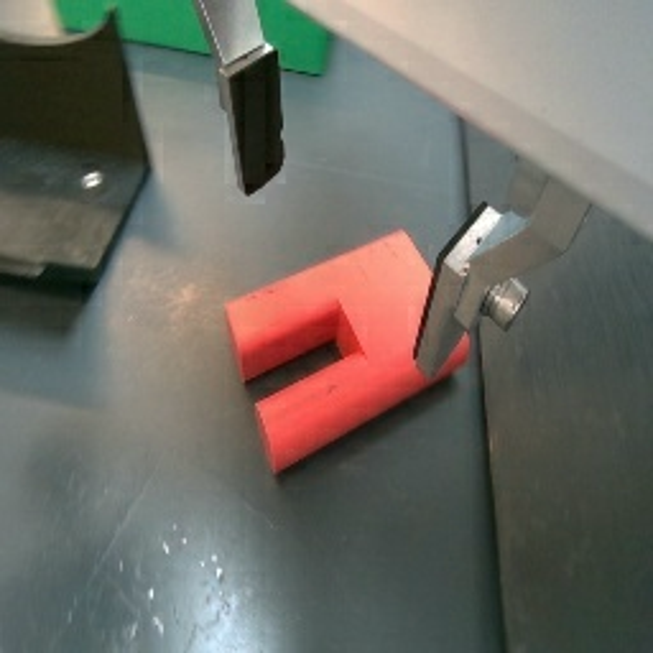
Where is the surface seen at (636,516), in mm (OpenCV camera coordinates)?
(103, 46, 128)

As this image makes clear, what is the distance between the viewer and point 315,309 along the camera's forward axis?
0.19m

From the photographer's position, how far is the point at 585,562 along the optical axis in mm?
133

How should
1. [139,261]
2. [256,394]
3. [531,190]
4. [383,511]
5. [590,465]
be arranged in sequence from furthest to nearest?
[139,261] > [256,394] > [383,511] > [590,465] > [531,190]

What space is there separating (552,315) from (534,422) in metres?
0.04

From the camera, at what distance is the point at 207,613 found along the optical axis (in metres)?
0.15

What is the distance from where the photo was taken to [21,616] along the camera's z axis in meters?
0.14

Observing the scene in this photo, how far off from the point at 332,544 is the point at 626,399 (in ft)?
0.39

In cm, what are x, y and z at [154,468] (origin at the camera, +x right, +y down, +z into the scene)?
(-7.1, 4.6, 17.1)

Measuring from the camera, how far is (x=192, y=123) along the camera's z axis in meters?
0.29

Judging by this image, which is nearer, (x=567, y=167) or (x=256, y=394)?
(x=567, y=167)

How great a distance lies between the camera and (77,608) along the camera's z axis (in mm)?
145

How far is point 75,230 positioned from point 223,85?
0.422 ft

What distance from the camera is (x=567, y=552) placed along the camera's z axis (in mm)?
138

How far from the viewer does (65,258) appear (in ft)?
0.69

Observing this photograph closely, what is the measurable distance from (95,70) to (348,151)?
0.16m

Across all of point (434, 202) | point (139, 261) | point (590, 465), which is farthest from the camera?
point (434, 202)

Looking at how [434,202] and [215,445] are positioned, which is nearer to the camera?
[215,445]

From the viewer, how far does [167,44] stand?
0.33m

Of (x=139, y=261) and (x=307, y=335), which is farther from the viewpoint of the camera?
(x=139, y=261)

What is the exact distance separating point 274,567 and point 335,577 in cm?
2.4

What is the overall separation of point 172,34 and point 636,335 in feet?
1.16

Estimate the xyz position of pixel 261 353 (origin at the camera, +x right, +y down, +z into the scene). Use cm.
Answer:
(-2.6, 0.9, 18.0)
